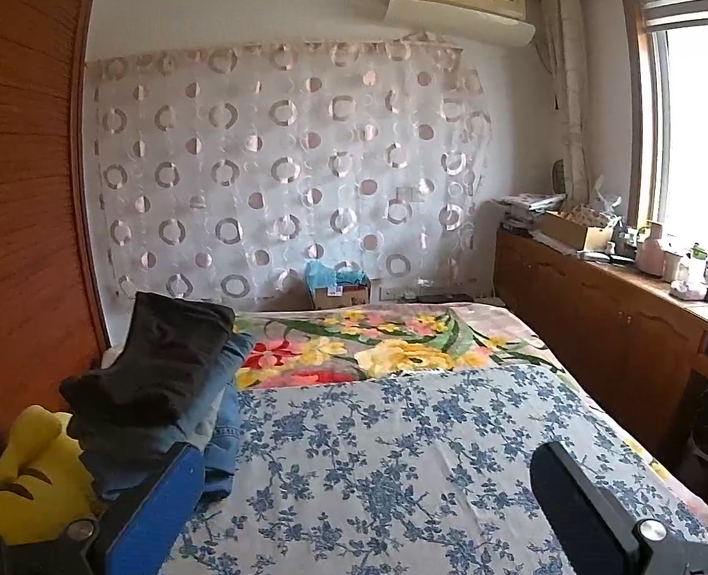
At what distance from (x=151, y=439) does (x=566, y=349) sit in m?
2.008

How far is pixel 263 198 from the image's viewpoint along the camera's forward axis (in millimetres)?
2138

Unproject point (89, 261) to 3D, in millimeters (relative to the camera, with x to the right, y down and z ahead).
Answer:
(-901, -120, 1145)

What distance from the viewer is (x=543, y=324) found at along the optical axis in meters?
2.029

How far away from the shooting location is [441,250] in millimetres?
2413

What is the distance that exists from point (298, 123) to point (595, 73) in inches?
70.26

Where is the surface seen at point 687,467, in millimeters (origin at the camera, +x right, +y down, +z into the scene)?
(1404, 693, 1091)

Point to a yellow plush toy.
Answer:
(31,484)

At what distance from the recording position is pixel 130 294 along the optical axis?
83.94 inches

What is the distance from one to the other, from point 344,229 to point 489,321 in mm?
1050

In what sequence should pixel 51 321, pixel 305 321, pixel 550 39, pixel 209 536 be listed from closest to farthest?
pixel 209 536 → pixel 51 321 → pixel 305 321 → pixel 550 39

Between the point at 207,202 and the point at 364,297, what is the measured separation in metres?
1.028

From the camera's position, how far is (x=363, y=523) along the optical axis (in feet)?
1.142

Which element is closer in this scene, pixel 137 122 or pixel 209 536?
pixel 209 536

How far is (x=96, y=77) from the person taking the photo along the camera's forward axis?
1.710m

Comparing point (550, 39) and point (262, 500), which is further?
point (550, 39)

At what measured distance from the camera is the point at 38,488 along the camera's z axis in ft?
1.340

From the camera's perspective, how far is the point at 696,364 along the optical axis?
1.049 meters
